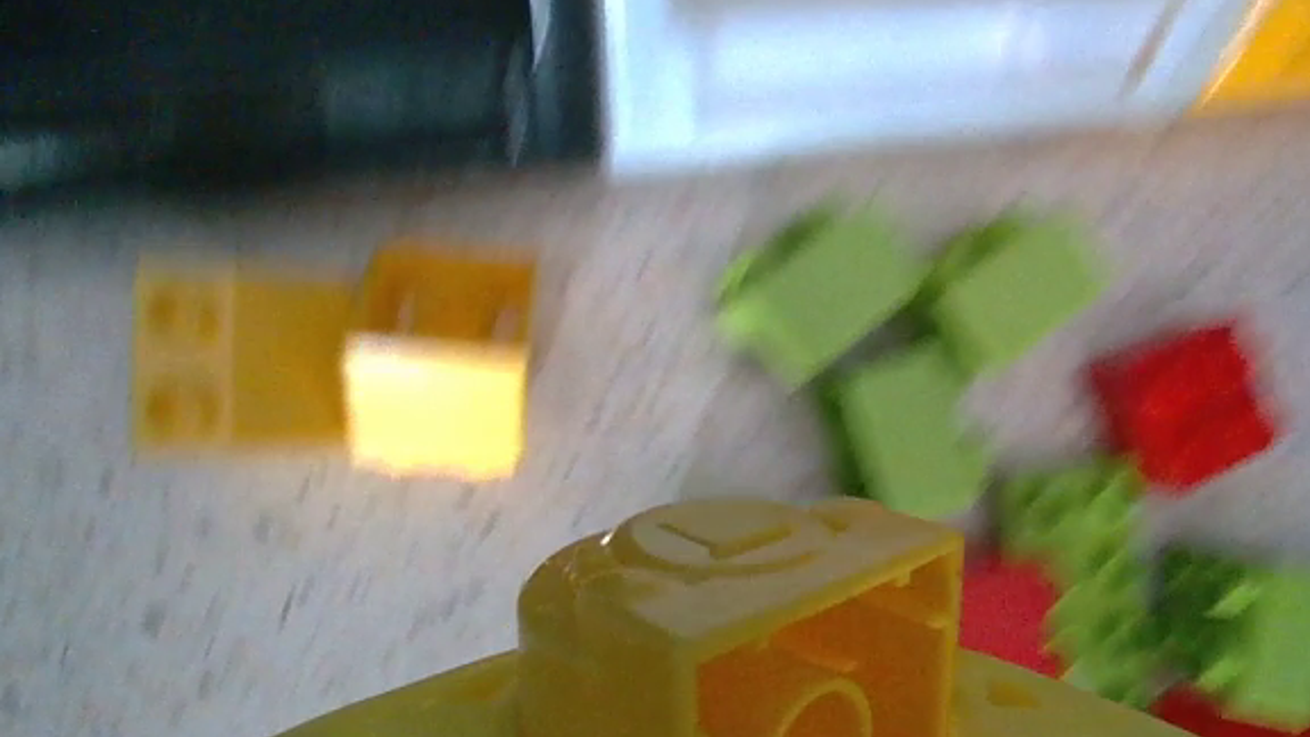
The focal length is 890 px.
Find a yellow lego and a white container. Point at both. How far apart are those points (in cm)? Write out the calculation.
Yellow lego: at (437, 351), depth ~ 15.3 cm
White container: at (785, 14), depth ~ 14.9 cm
Difference in the image plane ~ 8.3 cm
Depth difference = 15.3 - 14.9 = 0.4 cm
Straight-line distance = sqrt(difference in the image plane**2 + depth difference**2) = sqrt(8.3**2 + 0.4**2) = 8.3 cm
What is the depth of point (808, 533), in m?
0.08
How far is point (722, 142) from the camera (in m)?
0.16
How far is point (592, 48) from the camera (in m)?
0.14
